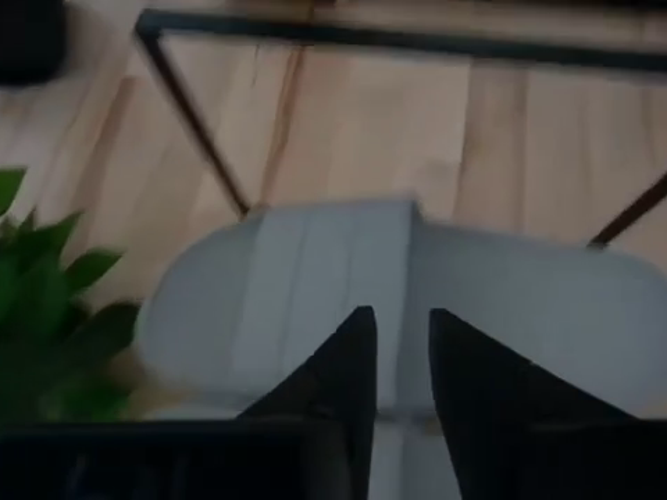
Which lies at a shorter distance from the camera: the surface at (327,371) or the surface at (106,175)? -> the surface at (327,371)
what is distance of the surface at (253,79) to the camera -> 14.2 inches
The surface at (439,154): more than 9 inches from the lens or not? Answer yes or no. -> yes
